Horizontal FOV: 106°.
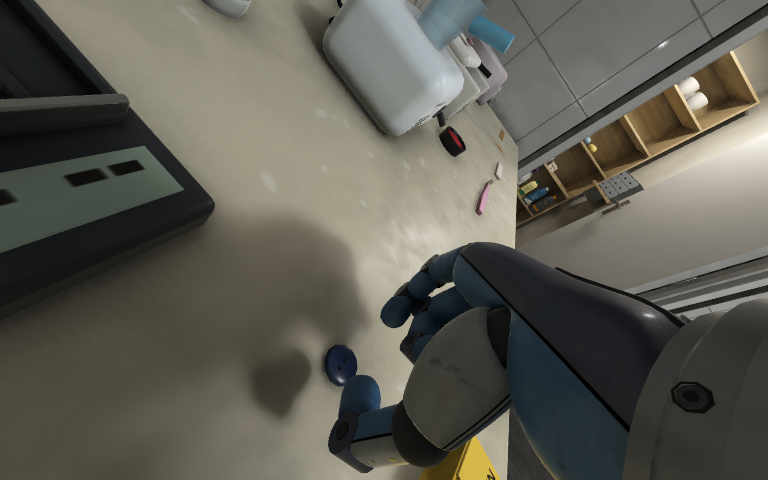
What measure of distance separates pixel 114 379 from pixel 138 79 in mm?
144

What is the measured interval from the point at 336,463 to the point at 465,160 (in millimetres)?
482

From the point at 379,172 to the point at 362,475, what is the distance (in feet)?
0.742

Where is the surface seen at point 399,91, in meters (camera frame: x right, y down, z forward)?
(0.015, -0.146, 0.289)

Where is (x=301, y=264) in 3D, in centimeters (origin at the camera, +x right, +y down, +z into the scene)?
(-4.7, 1.4, 16.8)

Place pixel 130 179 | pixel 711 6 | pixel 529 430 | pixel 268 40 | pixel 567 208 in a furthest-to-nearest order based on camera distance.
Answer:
pixel 567 208, pixel 711 6, pixel 268 40, pixel 130 179, pixel 529 430

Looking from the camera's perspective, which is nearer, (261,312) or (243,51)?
(261,312)

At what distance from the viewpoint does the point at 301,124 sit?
0.230m

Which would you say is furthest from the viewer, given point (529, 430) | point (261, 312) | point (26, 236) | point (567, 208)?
point (567, 208)

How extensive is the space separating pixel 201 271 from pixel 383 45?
257 mm

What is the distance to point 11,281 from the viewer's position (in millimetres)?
77

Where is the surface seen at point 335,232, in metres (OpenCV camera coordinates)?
(-0.033, -0.005, 0.200)

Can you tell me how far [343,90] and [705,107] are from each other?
343.3cm

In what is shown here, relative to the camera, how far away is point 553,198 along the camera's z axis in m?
2.838

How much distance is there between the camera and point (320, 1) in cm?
38.0

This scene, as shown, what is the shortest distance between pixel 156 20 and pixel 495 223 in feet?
1.449

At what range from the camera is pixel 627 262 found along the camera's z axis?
1464 mm

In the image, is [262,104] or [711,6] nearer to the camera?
[262,104]

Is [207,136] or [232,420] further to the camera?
[207,136]

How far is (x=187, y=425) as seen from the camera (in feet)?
0.337

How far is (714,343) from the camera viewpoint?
0.040 meters

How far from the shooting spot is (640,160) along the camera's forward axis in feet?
8.008

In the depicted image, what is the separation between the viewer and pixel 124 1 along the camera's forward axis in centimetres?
16.6
